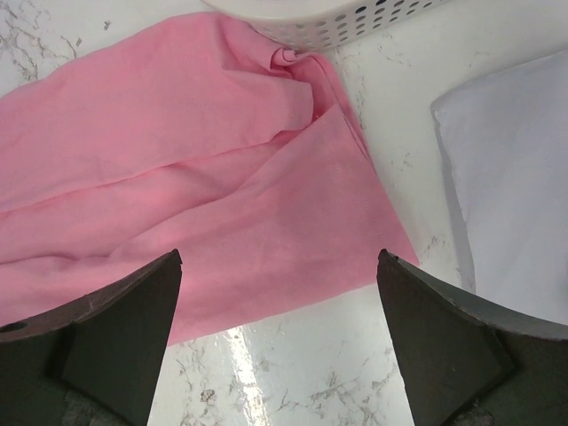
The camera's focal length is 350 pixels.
delta depth the surface at <435, 48> vs the surface at <44, 351>? [mm] Reply in plain English.

It's 169 mm deeper.

Where along the depth axis is the surface at <138, 130>, counting from the camera? [mm] Reply in plain English.

It's 271 mm away.

Check if the surface at <454, 203> is closer to camera than the surface at <129, 384>.

No.

What depth does the camera see the surface at <76, 160> at? [mm] Reply in plain English.

Its depth is about 280 mm.

What's the 3D distance the surface at <138, 130> to the surface at <76, 160>? [mm] Reply in plain English.

It's about 59 mm.

So is the surface at <396, 350> further from the camera than 300 mm, would you say?

No.

